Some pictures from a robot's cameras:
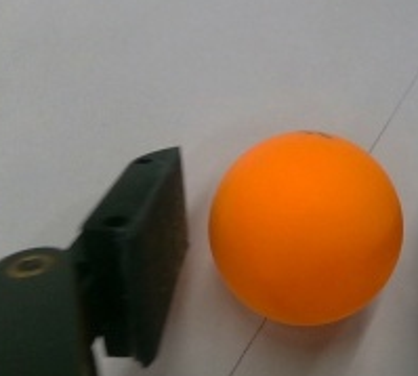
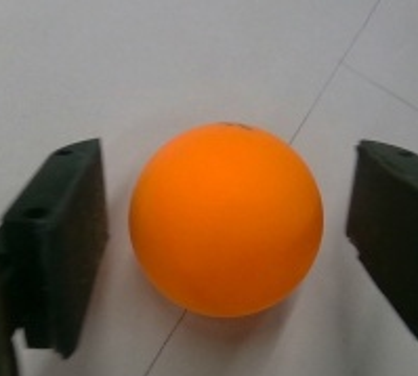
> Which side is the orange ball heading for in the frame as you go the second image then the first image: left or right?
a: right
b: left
a
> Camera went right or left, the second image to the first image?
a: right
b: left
b
